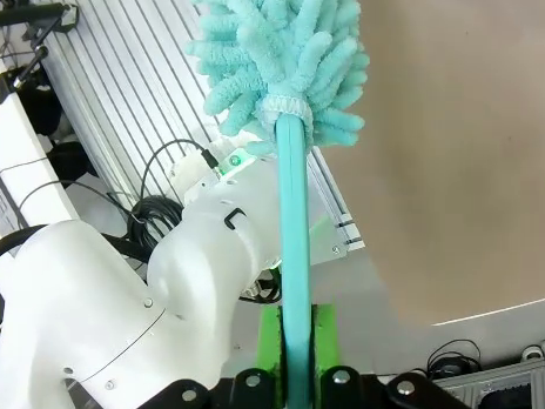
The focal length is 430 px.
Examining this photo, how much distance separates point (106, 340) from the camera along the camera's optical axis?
1.066 ft

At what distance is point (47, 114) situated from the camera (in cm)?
77.0

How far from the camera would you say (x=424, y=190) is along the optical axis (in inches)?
15.91

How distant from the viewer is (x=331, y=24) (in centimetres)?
14.0

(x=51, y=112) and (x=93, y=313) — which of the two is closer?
(x=93, y=313)

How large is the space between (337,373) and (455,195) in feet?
1.090

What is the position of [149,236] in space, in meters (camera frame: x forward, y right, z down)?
(0.794, -0.237, 0.062)

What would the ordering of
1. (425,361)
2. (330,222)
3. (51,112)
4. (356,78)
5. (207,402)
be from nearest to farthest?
(207,402) < (356,78) < (330,222) < (51,112) < (425,361)

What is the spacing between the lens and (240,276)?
0.461 meters

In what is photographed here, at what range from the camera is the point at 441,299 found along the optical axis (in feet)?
1.464

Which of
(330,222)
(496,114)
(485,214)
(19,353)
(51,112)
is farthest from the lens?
(51,112)

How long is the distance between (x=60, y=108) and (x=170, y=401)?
2.715 ft

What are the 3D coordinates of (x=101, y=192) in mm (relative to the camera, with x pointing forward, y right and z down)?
(811, -346, -25)

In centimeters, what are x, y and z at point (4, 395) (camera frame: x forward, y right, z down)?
(28.1, -22.6, 16.1)

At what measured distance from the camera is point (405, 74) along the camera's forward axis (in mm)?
365

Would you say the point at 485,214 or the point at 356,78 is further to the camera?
the point at 485,214

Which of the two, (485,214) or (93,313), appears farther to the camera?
(485,214)

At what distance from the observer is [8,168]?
745 millimetres

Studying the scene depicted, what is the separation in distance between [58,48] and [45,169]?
0.766ft

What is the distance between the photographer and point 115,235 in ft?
2.715

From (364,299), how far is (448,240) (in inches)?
45.28

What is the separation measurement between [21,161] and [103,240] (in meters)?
0.471

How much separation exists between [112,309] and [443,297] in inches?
13.65
